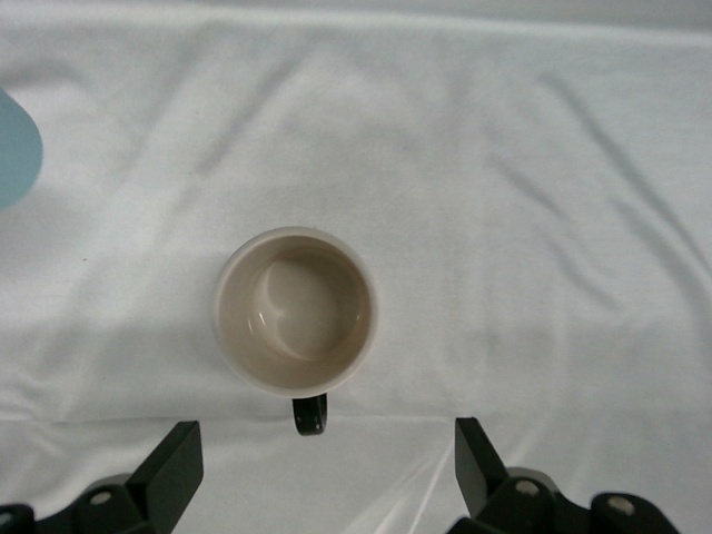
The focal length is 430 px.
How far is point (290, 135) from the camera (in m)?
0.33
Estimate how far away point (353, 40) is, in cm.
33.2
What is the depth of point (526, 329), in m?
0.32
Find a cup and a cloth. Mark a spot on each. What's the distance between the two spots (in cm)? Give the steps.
Cup: pixel (295, 300), depth: about 32.1 cm
Cloth: pixel (507, 155), depth: about 32.9 cm
Gap in the image plane: about 19.6 cm
Depth gap = 32.9 - 32.1 = 0.8 cm
Distance = sqrt(gap in the image plane^2 + depth gap^2) = sqrt(19.6^2 + 0.8^2) = 19.6 cm
